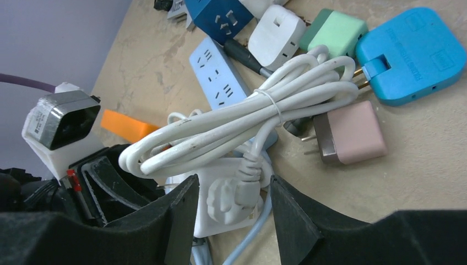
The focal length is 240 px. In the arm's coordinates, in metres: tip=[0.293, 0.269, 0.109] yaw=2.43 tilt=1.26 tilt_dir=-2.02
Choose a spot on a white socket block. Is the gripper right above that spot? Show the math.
White socket block: at (216, 216)
Where the gripper would land: (256, 183)
Error right in the picture ≈ -0.030 m
Error up in the picture ≈ -0.022 m
Picture right, in the arm's axes = (cos(yaw), sin(yaw)) = (cos(2.43), sin(2.43)) = (-0.757, 0.653)
Picture up, in the arm's axes = (-sin(yaw), cos(yaw)) = (-0.653, -0.757)
Move = error right * picture right + error up * picture up = -0.030 * (-0.757, 0.653) + (-0.022) * (-0.653, -0.757) = (0.037, -0.003) m
New position = tip + move = (0.293, 0.269) + (0.037, -0.003) = (0.330, 0.266) m
Length of the move = sqrt(0.037^2 + (-0.003)^2) = 0.037 m
Lined up (within 0.02 m)? 0.037 >= 0.02, so no
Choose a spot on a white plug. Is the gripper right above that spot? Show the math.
White plug: at (240, 190)
Where the gripper would land: (256, 183)
Error right in the picture ≈ -0.011 m
Error up in the picture ≈ -0.004 m
Picture right, in the arm's axes = (cos(yaw), sin(yaw)) = (cos(2.43), sin(2.43)) = (-0.757, 0.653)
Picture up, in the arm's axes = (-sin(yaw), cos(yaw)) = (-0.653, -0.757)
Move = error right * picture right + error up * picture up = -0.011 * (-0.757, 0.653) + (-0.004) * (-0.653, -0.757) = (0.011, -0.004) m
New position = tip + move = (0.293, 0.269) + (0.011, -0.004) = (0.304, 0.265) m
Length of the move = sqrt(0.011^2 + (-0.004)^2) = 0.012 m
Lined up (within 0.02 m)? 0.012 < 0.02, so yes
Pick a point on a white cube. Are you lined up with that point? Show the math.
White cube: at (275, 36)
Where the gripper would land: (256, 183)
Error right in the picture ≈ 0.004 m
Error up in the picture ≈ 0.154 m
Picture right, in the arm's axes = (cos(yaw), sin(yaw)) = (cos(2.43), sin(2.43)) = (-0.757, 0.653)
Picture up, in the arm's axes = (-sin(yaw), cos(yaw)) = (-0.653, -0.757)
Move = error right * picture right + error up * picture up = 0.004 * (-0.757, 0.653) + 0.154 * (-0.653, -0.757) = (-0.104, -0.114) m
New position = tip + move = (0.293, 0.269) + (-0.104, -0.114) = (0.189, 0.155) m
Length of the move = sqrt((-0.104)^2 + (-0.114)^2) = 0.154 m
Lined up (within 0.02 m)? 0.154 >= 0.02, so no
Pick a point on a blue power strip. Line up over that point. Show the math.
Blue power strip: at (220, 77)
Where the gripper would land: (256, 183)
Error right in the picture ≈ -0.068 m
Error up in the picture ≈ 0.132 m
Picture right, in the arm's axes = (cos(yaw), sin(yaw)) = (cos(2.43), sin(2.43)) = (-0.757, 0.653)
Picture up, in the arm's axes = (-sin(yaw), cos(yaw)) = (-0.653, -0.757)
Move = error right * picture right + error up * picture up = -0.068 * (-0.757, 0.653) + 0.132 * (-0.653, -0.757) = (-0.035, -0.144) m
New position = tip + move = (0.293, 0.269) + (-0.035, -0.144) = (0.258, 0.125) m
Length of the move = sqrt((-0.035)^2 + (-0.144)^2) = 0.148 m
Lined up to begin with (within 0.02 m)? 0.148 >= 0.02, so no
